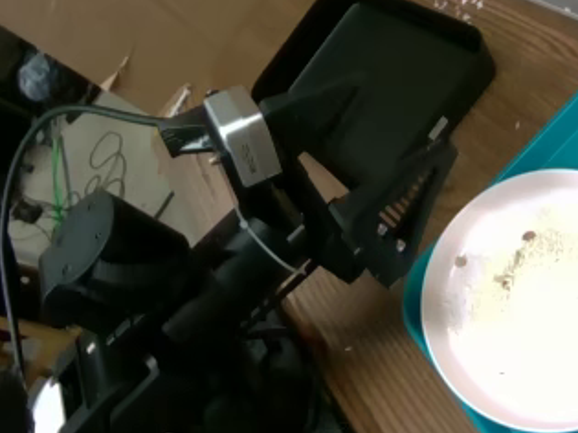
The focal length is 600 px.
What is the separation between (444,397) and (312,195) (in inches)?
8.49

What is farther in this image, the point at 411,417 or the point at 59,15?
the point at 59,15

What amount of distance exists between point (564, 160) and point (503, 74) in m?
0.114

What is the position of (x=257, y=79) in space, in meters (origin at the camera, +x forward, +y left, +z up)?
(0.729, 0.037, 0.169)

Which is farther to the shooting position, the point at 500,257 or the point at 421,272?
the point at 421,272

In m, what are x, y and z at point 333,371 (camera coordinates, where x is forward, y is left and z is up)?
(0.539, -0.040, -0.137)

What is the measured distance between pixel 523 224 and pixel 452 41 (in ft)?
0.725

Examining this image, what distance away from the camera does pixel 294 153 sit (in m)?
0.367

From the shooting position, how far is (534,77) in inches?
19.80

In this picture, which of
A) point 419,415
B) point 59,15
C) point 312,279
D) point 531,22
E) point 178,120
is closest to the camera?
point 178,120

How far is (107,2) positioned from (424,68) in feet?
1.487

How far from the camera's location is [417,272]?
0.501 metres

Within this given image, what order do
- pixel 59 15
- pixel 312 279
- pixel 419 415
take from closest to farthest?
pixel 419 415, pixel 312 279, pixel 59 15

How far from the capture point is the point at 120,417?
37.2 centimetres

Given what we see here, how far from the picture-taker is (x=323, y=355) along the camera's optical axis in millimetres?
552

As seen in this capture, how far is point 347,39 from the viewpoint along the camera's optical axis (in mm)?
703

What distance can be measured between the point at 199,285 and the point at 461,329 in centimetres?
21.5

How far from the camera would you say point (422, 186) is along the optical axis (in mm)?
334

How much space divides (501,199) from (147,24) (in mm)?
581

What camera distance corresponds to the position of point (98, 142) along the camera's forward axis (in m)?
3.239

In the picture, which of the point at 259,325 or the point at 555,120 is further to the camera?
the point at 259,325

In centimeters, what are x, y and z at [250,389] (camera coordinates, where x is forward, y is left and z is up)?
(42.2, 2.6, -12.0)

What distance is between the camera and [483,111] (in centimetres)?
52.7
